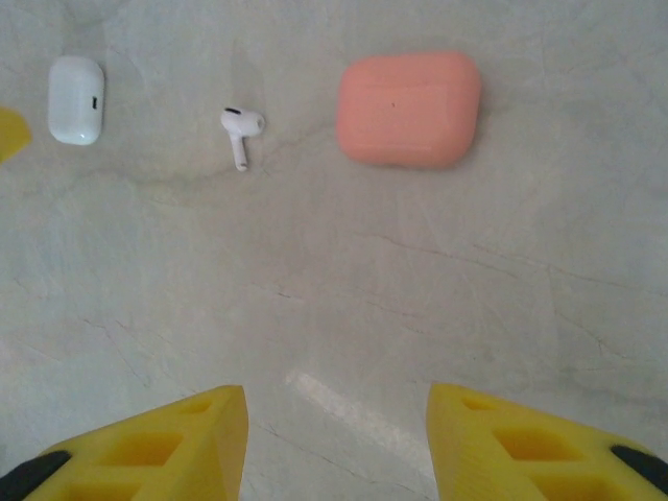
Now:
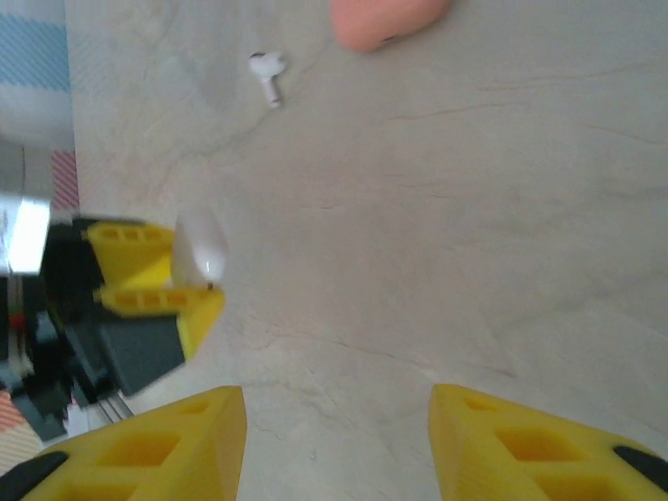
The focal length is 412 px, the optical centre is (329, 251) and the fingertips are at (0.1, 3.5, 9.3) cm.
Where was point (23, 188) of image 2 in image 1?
out of view
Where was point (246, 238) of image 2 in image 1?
[175, 291]
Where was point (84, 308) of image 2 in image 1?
out of view
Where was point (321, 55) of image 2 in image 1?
[308, 138]
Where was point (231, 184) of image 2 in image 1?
[165, 226]
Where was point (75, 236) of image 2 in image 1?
out of view
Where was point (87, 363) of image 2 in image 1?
out of view
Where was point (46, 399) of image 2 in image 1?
out of view
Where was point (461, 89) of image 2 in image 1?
[456, 237]
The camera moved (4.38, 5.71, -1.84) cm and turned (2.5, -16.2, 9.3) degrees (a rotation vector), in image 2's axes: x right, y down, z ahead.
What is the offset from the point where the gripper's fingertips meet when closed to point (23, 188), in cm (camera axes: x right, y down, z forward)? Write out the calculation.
Same point in image 1: out of view, so can't triangulate
Depth by eye ≈ 14.5 cm
Right of the camera ≈ -10.9 cm
Down from the camera ≈ -2.3 cm
From the fingertips = (right, down, depth) - fingertips = (-10.9, -2.3, 14.5) - (0.1, 3.5, 9.3) = (-11.0, -5.8, 5.2) cm
Between the fingers? no
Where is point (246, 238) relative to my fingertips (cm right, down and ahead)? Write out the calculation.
Same point in image 1: (175, 291)
Lens distortion: small
Without the rotation = (175, 291) rotated by (-2.5, 16.2, -9.3) degrees = (306, 320)
Disparity in y = 320 - 238 = 82 px
Pixels from centre = 320 - 251 = 69 px
Depth = (focal length × move down - pixels from centre × move ahead) / disparity = (412 × 5.71 - 69 × (-1.84)) / 82 = (2352.52 - (-126.96)) / 82 = 2479.48 / 82 = 30.2 cm
Right of the camera = (x - centre x) × depth / focal length = (246 - 329) × 30.2 / 412 = -6.1 cm
Down from the camera = (y - centre y) × depth / focal length = (238 - 251) × 30.2 / 412 = -1.0 cm
From the fingertips = (right, down, depth) - fingertips = (-6.1, -1.0, 30.2) - (0.1, 3.5, 9.3) = (-6.2, -4.5, 20.9) cm
Between the fingers? no
